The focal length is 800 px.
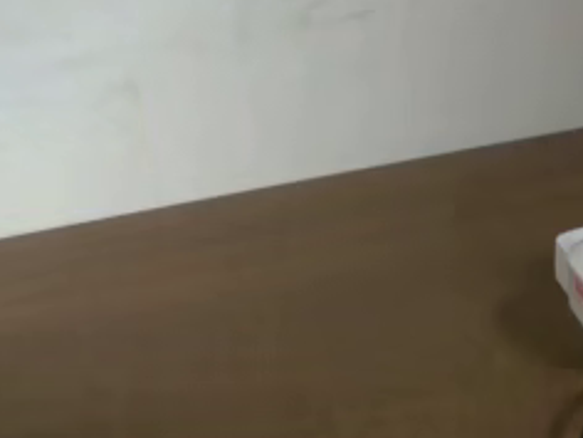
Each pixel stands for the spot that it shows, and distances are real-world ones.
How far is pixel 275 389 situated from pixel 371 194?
224 millimetres

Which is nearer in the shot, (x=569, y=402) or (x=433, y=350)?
(x=569, y=402)

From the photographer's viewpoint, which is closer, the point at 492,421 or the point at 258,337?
the point at 492,421

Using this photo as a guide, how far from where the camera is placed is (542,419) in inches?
14.27

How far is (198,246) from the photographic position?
0.558 m

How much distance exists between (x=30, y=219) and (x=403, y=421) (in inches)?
14.53

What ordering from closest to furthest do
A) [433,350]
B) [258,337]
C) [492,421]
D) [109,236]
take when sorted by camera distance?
[492,421], [433,350], [258,337], [109,236]

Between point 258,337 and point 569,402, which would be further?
point 258,337

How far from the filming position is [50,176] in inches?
23.91

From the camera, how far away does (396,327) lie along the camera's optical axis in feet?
1.438

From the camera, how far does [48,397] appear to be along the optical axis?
419 millimetres

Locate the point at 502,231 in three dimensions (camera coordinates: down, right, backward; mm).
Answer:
(9, 123, -518)

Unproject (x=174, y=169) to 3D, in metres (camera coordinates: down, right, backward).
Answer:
(-0.038, -0.091, -0.616)

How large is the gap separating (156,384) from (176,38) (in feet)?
0.879

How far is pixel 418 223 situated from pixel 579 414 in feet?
0.653

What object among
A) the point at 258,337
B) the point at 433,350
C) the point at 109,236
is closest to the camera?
the point at 433,350

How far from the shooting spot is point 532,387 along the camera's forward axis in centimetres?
38.2

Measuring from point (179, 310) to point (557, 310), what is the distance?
20.6 centimetres

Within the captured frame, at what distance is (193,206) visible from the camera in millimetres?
622

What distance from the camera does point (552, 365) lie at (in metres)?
0.395

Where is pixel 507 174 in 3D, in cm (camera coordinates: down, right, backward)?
(-2.8, 14.1, -58.6)

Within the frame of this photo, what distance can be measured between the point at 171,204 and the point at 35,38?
0.160 meters

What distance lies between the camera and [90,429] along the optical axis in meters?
0.390
